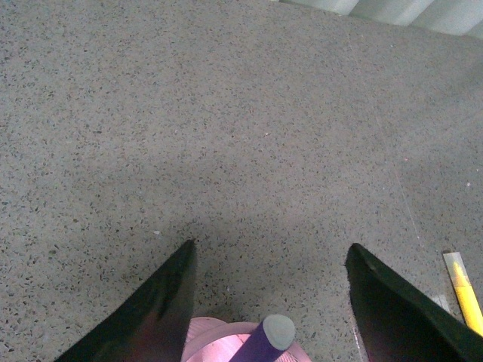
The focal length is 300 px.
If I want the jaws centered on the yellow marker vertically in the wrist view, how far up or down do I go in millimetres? down 180
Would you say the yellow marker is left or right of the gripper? right
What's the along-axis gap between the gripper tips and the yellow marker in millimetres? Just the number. 131
